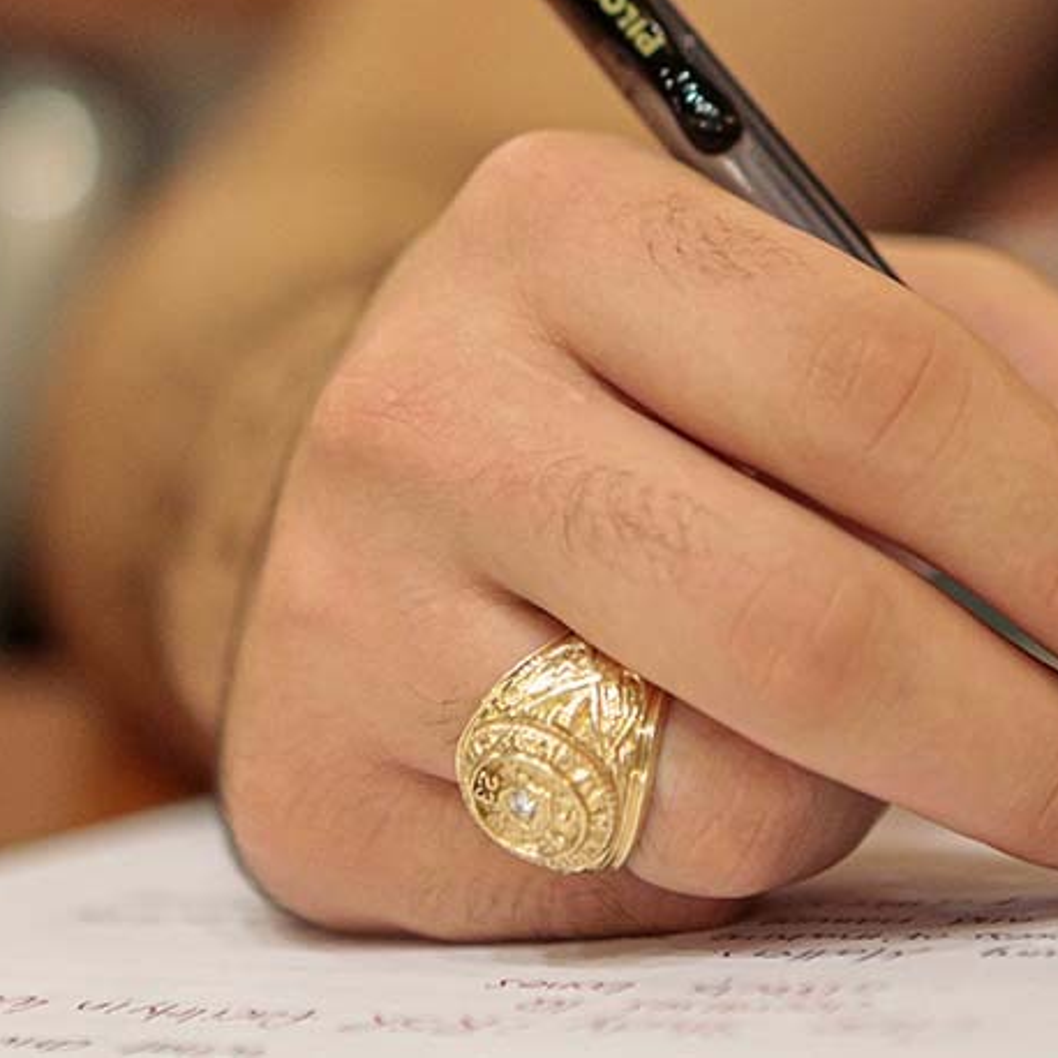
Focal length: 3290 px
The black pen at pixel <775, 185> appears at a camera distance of 31.9 centimeters.
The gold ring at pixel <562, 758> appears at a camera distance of 30.6 centimeters.
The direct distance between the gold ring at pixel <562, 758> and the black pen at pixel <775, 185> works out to 5.9 centimeters.
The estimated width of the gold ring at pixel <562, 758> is 2.1 centimeters.
